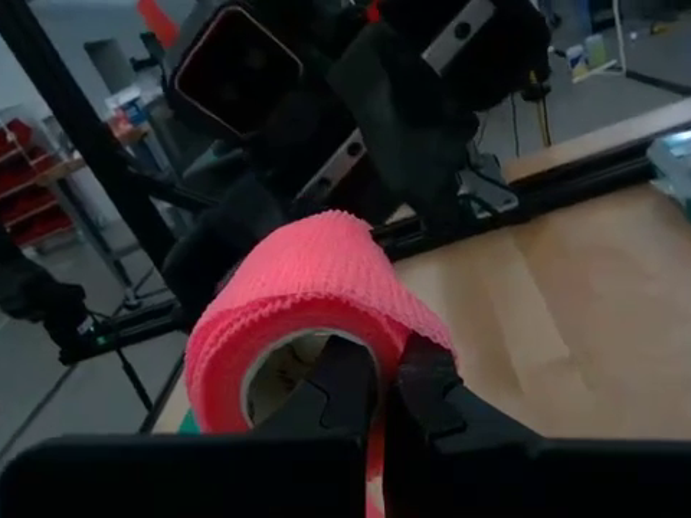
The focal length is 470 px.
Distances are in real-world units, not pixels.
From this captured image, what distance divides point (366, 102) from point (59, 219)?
5.538 m

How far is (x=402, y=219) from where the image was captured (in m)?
0.636

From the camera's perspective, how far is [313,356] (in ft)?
0.315

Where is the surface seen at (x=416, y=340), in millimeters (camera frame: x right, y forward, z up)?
(13, 90, -16)

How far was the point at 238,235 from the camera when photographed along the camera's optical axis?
0.650 feet

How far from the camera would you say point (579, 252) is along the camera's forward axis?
18.35 inches

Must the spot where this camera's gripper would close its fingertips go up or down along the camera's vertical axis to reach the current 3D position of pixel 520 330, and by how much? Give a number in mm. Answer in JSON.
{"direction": "down", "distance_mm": 43}

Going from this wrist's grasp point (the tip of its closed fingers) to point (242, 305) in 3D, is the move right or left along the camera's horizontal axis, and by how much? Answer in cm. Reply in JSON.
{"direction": "left", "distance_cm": 2.4}

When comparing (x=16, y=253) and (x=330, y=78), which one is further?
(x=16, y=253)

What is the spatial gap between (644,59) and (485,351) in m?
3.584

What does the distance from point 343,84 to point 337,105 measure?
0.087 ft

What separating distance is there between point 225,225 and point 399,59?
96mm

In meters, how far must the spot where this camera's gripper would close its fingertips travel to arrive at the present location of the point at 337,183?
0.113

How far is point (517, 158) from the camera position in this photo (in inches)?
26.95

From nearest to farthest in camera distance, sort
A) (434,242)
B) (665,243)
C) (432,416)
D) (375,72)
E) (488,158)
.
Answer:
(432,416), (375,72), (665,243), (434,242), (488,158)

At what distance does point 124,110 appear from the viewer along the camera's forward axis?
8.272ft

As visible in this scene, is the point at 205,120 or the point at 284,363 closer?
the point at 284,363

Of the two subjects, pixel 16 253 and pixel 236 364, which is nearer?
pixel 236 364

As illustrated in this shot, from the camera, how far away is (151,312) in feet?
2.375

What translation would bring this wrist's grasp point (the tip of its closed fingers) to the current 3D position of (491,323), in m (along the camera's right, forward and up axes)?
(0.127, 0.319, -0.039)

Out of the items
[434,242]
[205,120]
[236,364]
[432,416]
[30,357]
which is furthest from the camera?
[30,357]

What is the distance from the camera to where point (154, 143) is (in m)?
2.580

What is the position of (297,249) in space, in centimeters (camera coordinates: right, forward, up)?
(-1.1, 10.4, 0.2)

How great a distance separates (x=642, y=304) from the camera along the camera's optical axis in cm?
38.0

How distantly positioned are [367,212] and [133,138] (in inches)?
101.99

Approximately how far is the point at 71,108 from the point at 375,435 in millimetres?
586

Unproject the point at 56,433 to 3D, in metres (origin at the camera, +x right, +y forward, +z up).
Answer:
(-1.294, 1.992, -0.785)
